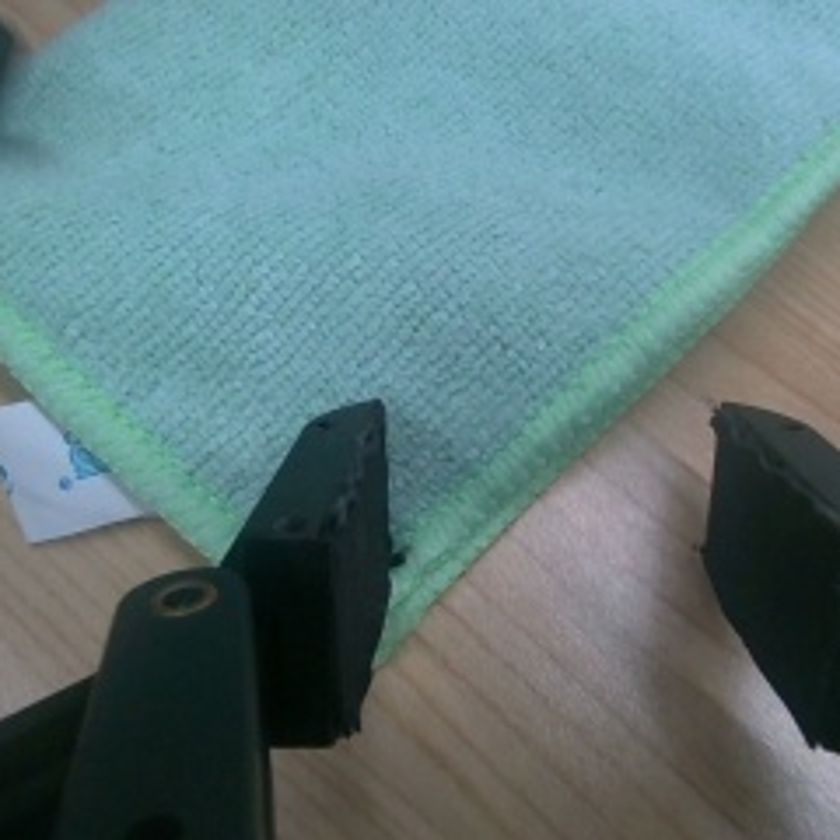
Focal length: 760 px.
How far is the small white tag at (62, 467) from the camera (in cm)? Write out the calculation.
Actual size: about 1.8 cm
Opposite edges: (41, 412), (86, 526)
Size in the image = sqrt((86 - 41)^2 + (526 - 412)^2) = 123 px
Distance from the camera = focal length * actual size / size in the image = 760 * 1.8 / 123 = 11.1 cm
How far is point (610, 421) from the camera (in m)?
0.107
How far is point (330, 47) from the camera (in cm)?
13.2
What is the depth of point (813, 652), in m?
0.071
